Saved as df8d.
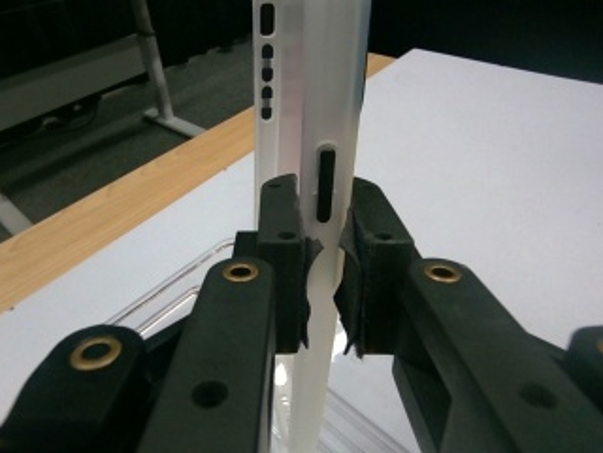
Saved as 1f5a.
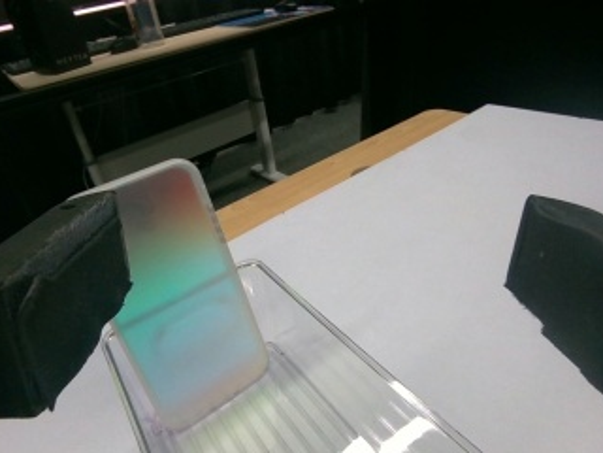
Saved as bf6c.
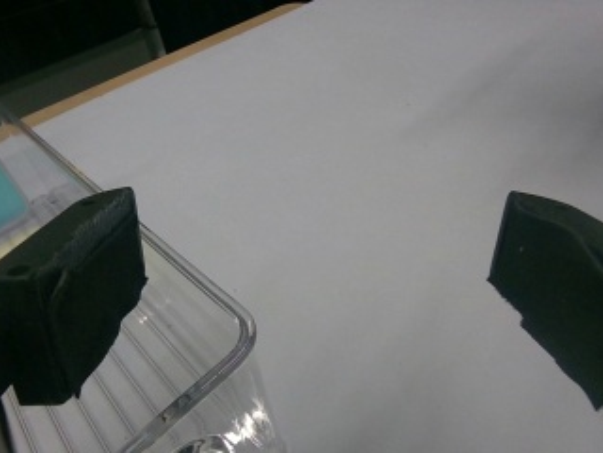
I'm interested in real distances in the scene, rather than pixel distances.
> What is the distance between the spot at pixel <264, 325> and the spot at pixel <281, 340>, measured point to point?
0.5in
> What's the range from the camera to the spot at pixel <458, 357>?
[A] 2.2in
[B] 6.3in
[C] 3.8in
[B] 6.3in
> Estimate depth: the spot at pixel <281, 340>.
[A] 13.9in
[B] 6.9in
[B] 6.9in
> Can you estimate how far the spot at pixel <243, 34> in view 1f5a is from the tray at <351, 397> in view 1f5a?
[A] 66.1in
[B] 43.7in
[B] 43.7in
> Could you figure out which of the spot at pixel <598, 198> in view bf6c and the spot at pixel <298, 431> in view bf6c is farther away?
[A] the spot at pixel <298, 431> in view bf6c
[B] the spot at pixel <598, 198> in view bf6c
[B] the spot at pixel <598, 198> in view bf6c
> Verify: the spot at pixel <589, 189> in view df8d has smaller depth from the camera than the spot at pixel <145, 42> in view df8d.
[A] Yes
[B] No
[A] Yes
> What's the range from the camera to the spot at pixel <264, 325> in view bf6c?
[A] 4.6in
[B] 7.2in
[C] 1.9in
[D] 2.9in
[B] 7.2in
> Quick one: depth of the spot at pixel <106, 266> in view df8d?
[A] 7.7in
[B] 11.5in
[B] 11.5in
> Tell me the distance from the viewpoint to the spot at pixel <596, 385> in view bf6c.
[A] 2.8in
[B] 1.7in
[A] 2.8in
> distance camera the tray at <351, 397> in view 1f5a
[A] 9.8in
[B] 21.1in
[A] 9.8in
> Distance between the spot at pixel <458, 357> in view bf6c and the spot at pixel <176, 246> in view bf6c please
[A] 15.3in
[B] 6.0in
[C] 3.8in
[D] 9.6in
[B] 6.0in
